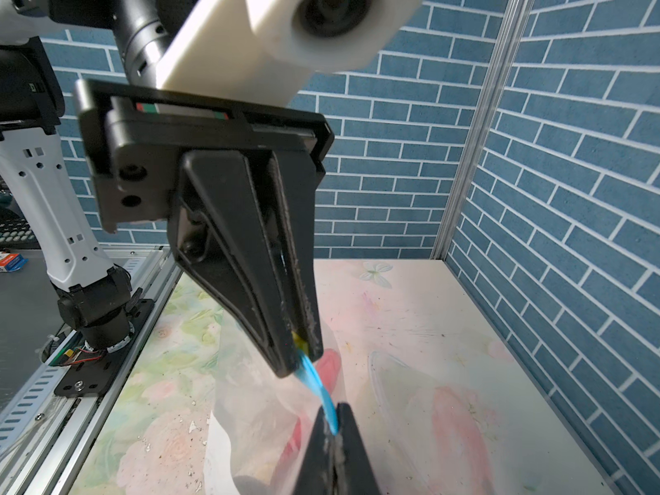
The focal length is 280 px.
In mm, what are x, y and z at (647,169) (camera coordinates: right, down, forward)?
(429, -99, 380)

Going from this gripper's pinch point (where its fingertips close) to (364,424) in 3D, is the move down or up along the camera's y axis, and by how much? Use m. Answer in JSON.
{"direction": "down", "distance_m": 0.201}

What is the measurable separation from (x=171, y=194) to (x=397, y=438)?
1.472ft

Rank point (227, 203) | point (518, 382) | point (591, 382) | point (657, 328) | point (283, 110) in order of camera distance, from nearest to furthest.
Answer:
point (227, 203), point (283, 110), point (657, 328), point (591, 382), point (518, 382)

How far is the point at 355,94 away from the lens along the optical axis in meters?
0.635

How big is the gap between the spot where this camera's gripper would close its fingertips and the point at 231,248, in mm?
62

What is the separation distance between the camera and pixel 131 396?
1.397 feet

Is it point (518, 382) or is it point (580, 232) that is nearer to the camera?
point (580, 232)

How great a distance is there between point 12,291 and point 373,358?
0.756 m

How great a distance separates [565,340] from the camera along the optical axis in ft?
1.576

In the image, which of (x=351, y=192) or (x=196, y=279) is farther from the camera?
(x=351, y=192)

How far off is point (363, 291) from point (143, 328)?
0.466 metres

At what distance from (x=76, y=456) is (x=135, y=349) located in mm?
159

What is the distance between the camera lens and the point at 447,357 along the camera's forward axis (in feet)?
1.773

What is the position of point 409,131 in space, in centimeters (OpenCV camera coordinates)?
(19.5, -26.3, 68.9)

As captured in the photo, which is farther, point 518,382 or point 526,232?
point 526,232

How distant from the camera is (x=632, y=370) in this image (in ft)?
1.261

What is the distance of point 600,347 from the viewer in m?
0.425

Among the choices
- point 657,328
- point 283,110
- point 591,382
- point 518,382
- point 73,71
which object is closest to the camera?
point 283,110

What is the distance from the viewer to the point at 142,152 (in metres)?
0.079

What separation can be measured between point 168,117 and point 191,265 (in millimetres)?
56

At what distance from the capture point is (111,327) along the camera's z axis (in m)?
0.461

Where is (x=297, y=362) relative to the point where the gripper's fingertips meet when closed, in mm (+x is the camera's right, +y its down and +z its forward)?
(-11, -14, 9)

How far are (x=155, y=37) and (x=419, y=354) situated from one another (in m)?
0.562

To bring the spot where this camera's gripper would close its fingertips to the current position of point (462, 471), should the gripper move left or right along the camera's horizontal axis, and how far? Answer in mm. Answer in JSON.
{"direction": "right", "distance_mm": 186}

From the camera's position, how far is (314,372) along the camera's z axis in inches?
3.87

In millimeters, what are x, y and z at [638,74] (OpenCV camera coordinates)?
(428, -225, 395)
